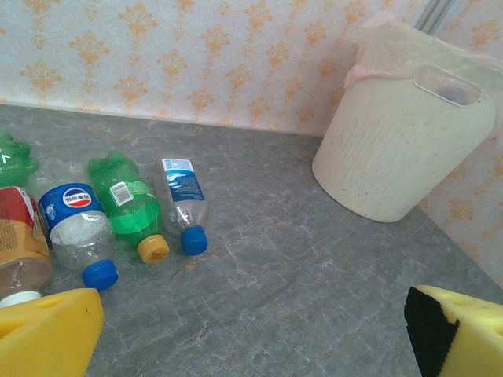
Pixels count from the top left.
gripper aperture needed for the yellow cap at (152,249) in cm? Answer: About 2.9 centimeters.
Order the blue cap at (100,275) and the bin at (416,110) by distance to the camera: which is closest? Answer: The nearer one is the blue cap.
